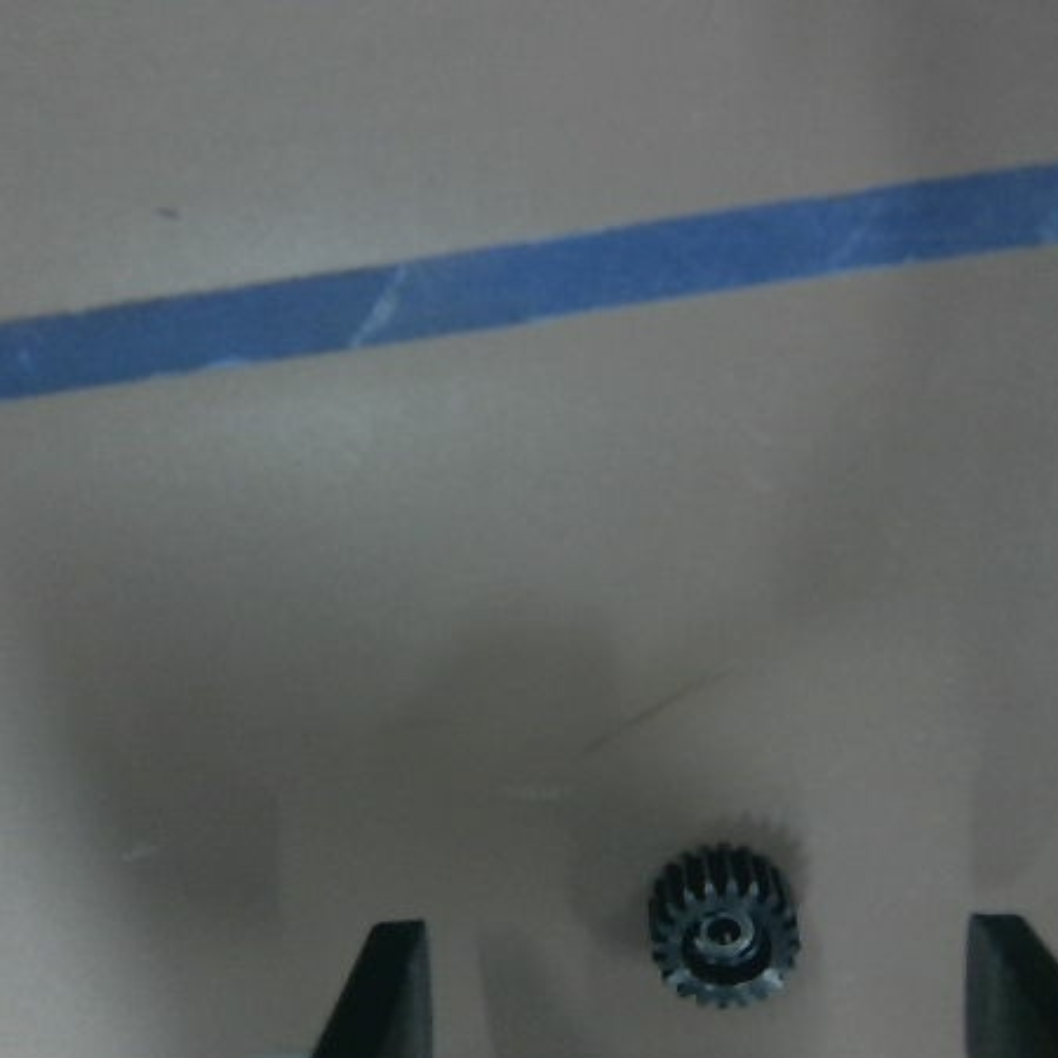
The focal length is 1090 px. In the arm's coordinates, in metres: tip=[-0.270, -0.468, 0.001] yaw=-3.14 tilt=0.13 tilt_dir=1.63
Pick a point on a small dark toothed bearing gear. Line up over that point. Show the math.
Small dark toothed bearing gear: pixel (725, 929)
Going straight down, the gripper lands at: (692, 958)
Gap right in the picture ≈ 0.005 m
Gap up in the picture ≈ 0.002 m
Picture right, in the arm's axes = (cos(yaw), sin(yaw)) = (cos(-3.14), sin(-3.14)) = (-1.000, -0.002)
Picture up, in the arm's axes = (-sin(yaw), cos(yaw)) = (0.002, -1.000)
Move = gap right × picture right + gap up × picture up = 0.005 × (-1.000, -0.002) + 0.002 × (0.002, -1.000) = (-0.005, -0.002) m
Target = tip + move = (-0.270, -0.468) + (-0.005, -0.002) = (-0.275, -0.470) m
Distance to move = √((-0.005)² + (-0.002)²) = 0.005 m
Already lined up (within 0.02 m)? 0.005 < 0.02, so yes
